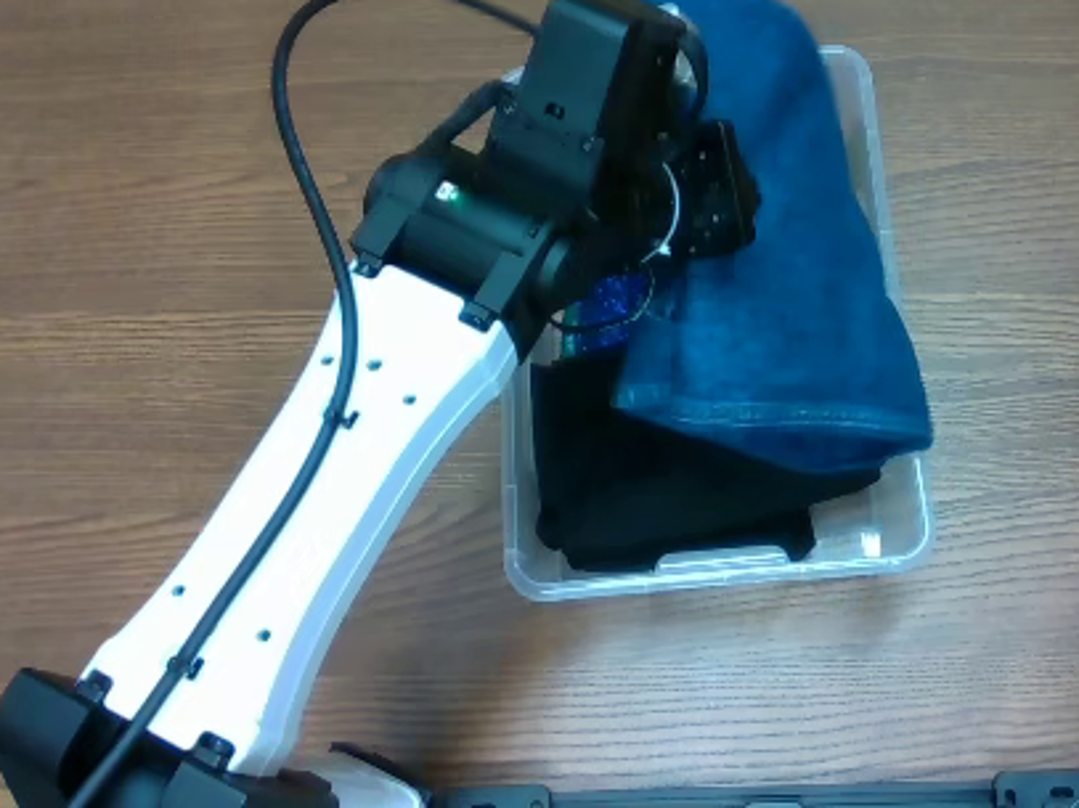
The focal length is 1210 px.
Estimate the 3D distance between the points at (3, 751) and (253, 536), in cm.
9.9
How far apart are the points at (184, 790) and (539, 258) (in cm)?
21.4
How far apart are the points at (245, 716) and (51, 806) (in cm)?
7.8
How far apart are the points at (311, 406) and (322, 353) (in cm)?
2.0
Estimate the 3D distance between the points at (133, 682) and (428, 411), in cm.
12.8
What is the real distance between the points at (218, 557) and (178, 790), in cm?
7.4
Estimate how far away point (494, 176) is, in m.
0.466
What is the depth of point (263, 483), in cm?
41.9
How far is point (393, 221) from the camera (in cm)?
45.5
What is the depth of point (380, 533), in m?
0.444
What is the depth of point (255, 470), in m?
0.421
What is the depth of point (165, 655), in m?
0.396
